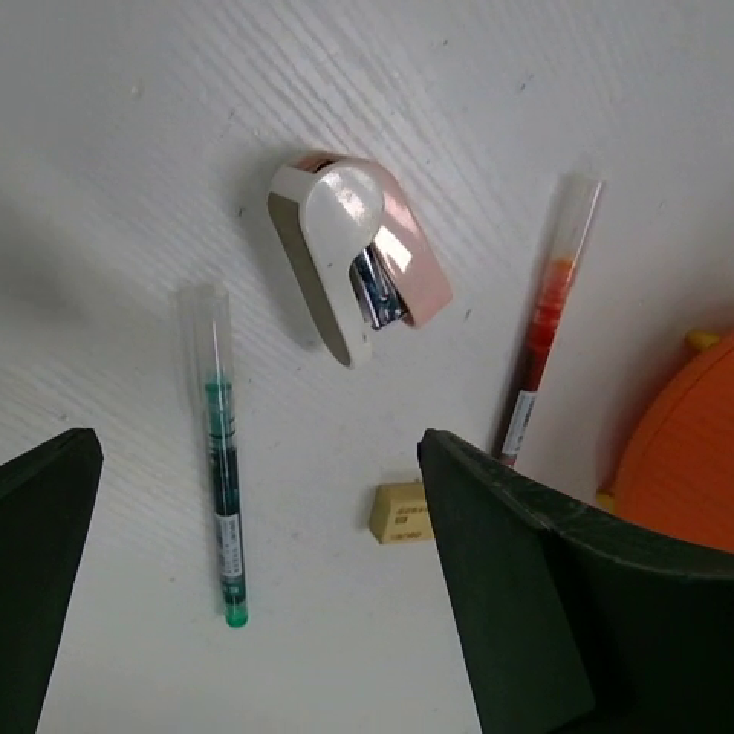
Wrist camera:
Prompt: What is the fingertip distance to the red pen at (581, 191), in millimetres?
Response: 158

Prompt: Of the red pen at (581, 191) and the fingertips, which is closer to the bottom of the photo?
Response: the fingertips

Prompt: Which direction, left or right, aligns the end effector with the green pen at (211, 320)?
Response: left

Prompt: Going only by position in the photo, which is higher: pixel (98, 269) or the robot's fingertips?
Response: pixel (98, 269)

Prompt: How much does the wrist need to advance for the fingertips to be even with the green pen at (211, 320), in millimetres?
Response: 51

